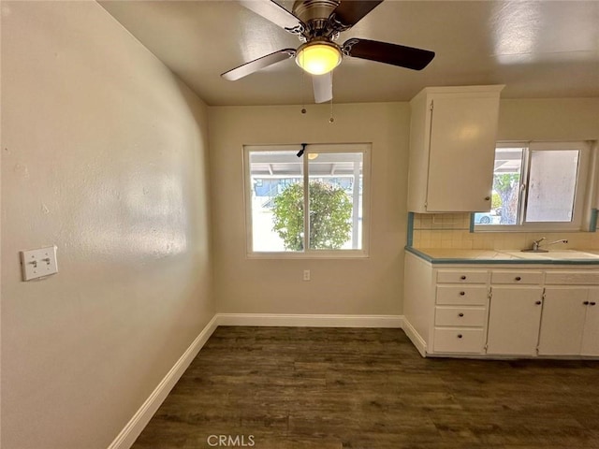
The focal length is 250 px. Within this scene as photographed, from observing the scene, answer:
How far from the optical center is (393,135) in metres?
2.63

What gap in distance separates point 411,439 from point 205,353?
69.1 inches

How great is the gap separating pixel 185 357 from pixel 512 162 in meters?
3.64

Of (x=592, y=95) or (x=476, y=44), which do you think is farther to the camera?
(x=592, y=95)

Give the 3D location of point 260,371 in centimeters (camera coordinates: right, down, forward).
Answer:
(-32, 121, 209)

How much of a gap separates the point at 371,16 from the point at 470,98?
137 centimetres

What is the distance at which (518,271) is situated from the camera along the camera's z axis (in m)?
2.12

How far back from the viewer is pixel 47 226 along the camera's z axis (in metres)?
1.02

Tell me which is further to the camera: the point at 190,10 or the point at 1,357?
the point at 190,10

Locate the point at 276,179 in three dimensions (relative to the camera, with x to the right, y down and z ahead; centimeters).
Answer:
(-25, -50, 279)

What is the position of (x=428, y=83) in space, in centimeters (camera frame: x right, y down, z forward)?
(110, -120, 217)

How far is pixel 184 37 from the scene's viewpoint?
1537 mm

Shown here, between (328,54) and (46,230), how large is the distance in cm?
141

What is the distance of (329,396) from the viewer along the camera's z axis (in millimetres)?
1836

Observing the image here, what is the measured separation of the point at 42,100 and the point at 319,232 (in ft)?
7.50

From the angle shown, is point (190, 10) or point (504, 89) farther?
point (504, 89)

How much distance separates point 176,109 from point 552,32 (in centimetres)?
253

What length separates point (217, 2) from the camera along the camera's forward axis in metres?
1.27

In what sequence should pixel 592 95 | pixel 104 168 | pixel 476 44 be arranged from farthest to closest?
pixel 592 95
pixel 476 44
pixel 104 168

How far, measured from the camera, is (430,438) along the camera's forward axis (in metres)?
1.52

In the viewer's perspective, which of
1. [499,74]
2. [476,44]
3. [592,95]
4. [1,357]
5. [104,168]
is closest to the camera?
[1,357]

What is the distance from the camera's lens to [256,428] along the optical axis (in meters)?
1.58

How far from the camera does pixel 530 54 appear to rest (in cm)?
172
